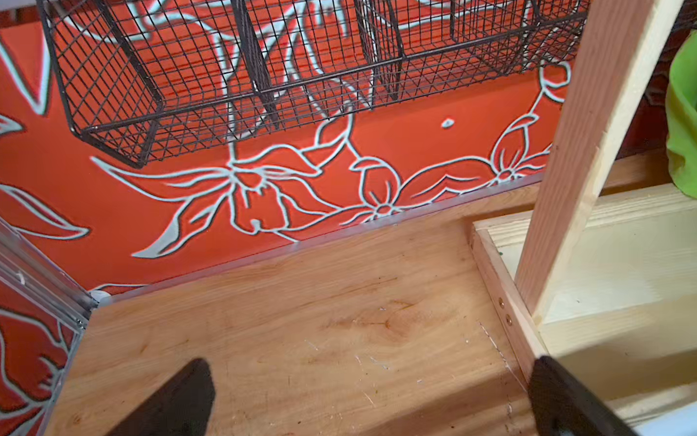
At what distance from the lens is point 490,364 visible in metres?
0.386

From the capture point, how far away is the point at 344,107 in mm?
421

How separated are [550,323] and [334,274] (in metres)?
0.288

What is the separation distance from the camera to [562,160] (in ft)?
0.813

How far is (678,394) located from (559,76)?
15.42 inches

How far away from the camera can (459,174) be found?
55.1 cm

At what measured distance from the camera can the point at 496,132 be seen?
50.8 centimetres

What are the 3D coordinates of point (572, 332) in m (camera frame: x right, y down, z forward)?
(0.267, 0.126, 0.387)

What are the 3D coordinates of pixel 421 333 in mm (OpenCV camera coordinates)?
(94, 134, 423)

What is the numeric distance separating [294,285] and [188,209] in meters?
0.185

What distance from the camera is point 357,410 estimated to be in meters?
0.383

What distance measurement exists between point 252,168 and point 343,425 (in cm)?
31.8

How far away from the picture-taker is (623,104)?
18.4 cm

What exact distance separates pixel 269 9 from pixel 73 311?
19.36 inches

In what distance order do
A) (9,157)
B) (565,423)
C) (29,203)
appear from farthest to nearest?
(29,203) → (9,157) → (565,423)

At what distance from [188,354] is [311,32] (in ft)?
1.353

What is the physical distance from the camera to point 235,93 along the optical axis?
0.388 metres

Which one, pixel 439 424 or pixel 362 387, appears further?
pixel 362 387

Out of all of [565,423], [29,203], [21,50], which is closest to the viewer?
[565,423]

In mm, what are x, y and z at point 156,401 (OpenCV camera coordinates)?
(-44, 39, 82)

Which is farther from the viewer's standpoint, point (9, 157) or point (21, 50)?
point (9, 157)

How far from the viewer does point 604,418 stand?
0.071m
